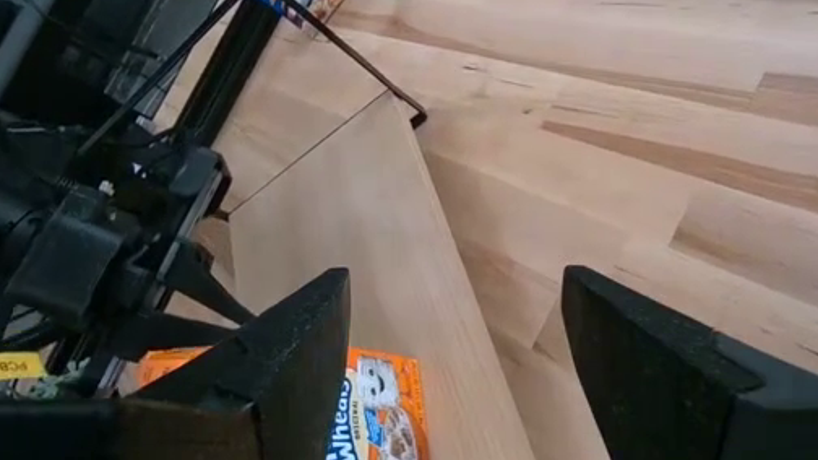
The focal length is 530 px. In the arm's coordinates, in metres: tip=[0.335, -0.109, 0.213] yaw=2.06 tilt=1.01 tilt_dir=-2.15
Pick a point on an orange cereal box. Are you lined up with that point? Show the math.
Orange cereal box: at (375, 459)
Going straight down, the gripper lands at: (699, 393)
Offset right in the picture ~ -0.129 m
Offset up in the picture ~ -0.030 m
Picture right, in the arm's axes = (cos(yaw), sin(yaw)) = (cos(2.06), sin(2.06)) = (-0.470, 0.883)
Picture up, in the arm's axes = (-sin(yaw), cos(yaw)) = (-0.883, -0.470)
Move = offset right * picture right + offset up * picture up = -0.129 * (-0.470, 0.883) + (-0.030) * (-0.883, -0.470) = (0.087, -0.100) m
Goal = tip + move = (0.335, -0.109) + (0.087, -0.100) = (0.422, -0.209) m
Length of the move = sqrt(0.087**2 + (-0.100)**2) = 0.133 m
Lined up (within 0.02 m)? 0.133 >= 0.02, so no
